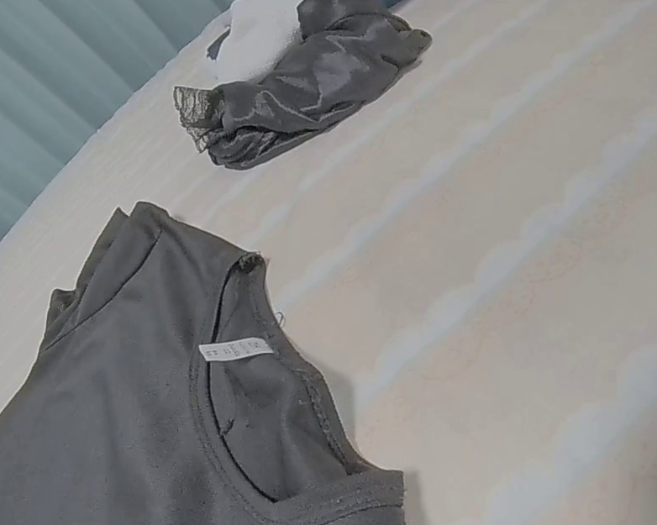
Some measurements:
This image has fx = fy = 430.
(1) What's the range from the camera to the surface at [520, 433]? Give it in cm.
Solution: 13.5 cm
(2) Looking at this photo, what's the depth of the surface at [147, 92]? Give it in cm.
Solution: 101.2 cm
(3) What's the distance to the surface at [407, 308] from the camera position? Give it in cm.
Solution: 19.5 cm
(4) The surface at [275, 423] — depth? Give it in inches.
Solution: 6.9 in
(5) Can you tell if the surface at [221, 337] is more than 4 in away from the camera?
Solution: yes
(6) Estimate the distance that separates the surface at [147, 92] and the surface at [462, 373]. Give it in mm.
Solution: 1081 mm
